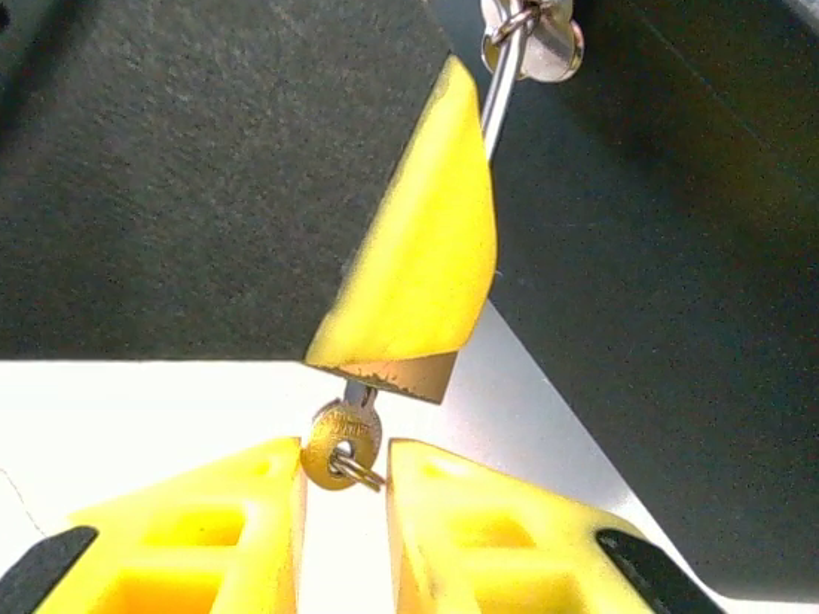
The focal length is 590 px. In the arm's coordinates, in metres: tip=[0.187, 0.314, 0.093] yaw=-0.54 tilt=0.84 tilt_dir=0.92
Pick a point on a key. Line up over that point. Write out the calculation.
Key: pixel (341, 449)
Where the gripper would land: (348, 466)
Offset right in the picture ≈ -0.002 m
Offset up in the picture ≈ 0.003 m
Picture right, in the arm's axes = (cos(yaw), sin(yaw)) = (cos(-0.54), sin(-0.54)) = (0.858, -0.514)
Picture up, in the arm's axes = (-sin(yaw), cos(yaw)) = (0.514, 0.858)
Move = offset right × picture right + offset up × picture up = -0.002 × (0.858, -0.514) + 0.003 × (0.514, 0.858) = (0.000, 0.004) m
New position = tip + move = (0.187, 0.314) + (0.000, 0.004) = (0.187, 0.318) m
Length of the move = √(0.000² + 0.004²) = 0.004 m
Lined up before the move (within 0.02 m)? 0.004 < 0.02, so yes
